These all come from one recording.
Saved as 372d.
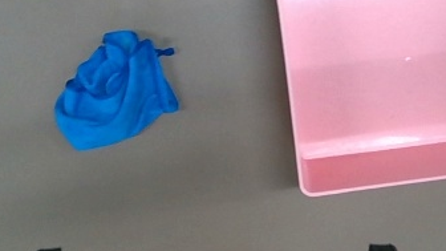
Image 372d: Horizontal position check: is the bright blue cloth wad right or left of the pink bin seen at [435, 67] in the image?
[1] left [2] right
[1]

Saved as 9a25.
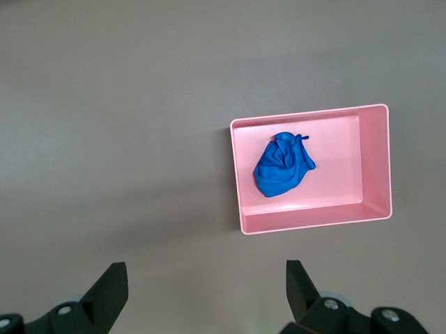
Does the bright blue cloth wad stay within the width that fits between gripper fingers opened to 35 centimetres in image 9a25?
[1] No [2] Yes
[2]

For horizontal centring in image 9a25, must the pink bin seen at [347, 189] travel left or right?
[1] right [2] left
[2]

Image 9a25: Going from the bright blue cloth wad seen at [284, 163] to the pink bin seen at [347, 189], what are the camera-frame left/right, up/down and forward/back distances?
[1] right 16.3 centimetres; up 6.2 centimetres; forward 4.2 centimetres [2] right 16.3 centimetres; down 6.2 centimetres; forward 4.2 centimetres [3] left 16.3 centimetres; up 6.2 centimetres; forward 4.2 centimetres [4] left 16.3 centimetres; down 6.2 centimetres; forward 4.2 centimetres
[2]

